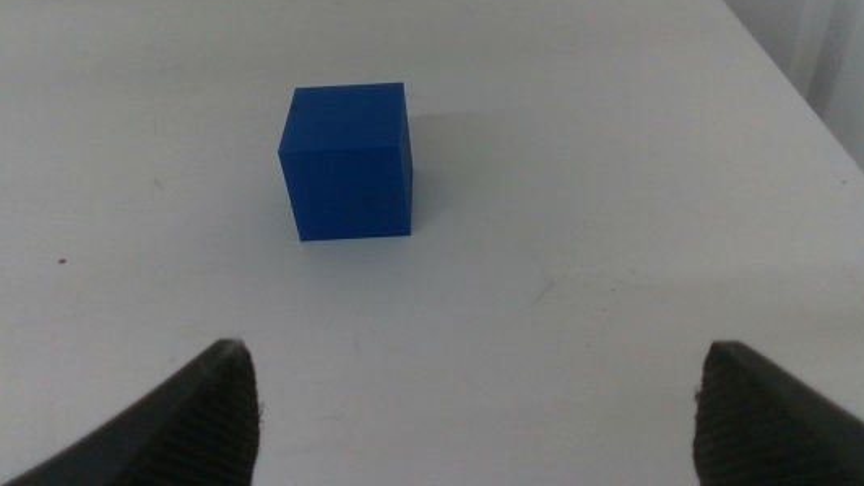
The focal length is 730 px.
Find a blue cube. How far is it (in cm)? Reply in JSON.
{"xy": [345, 151], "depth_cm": 30.1}
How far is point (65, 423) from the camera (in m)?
0.27
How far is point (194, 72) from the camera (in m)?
0.47
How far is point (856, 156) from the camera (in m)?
0.59
